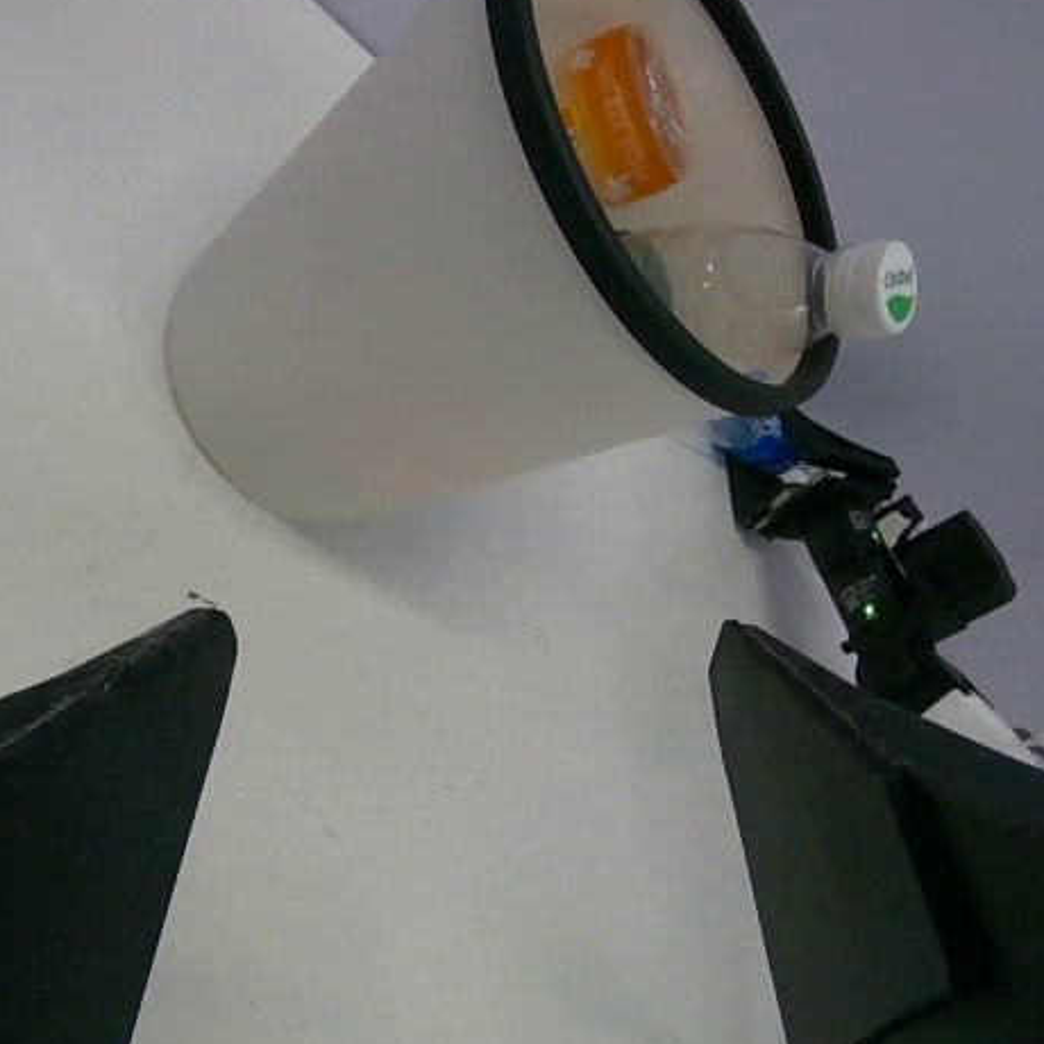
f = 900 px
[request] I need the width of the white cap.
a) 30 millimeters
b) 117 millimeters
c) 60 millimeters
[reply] a
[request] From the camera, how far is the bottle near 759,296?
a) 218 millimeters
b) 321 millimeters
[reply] b
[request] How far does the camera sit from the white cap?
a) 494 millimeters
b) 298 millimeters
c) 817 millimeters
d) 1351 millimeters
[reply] b
